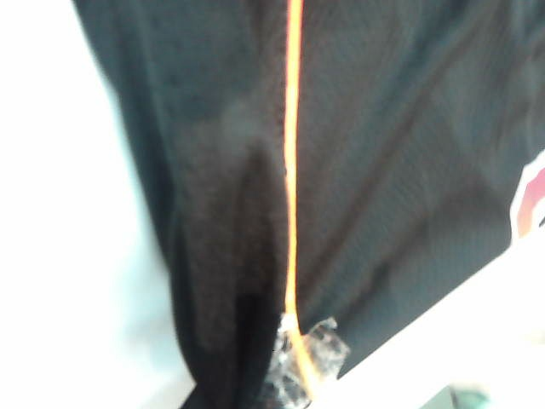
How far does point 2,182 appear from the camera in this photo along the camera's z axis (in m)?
0.09

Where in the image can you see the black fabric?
(382, 170)
